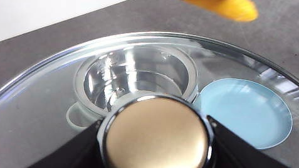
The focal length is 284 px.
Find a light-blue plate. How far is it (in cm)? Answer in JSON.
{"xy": [245, 111], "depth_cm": 62.1}
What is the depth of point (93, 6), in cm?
95.7
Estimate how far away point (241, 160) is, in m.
0.089
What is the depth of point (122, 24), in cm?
89.2
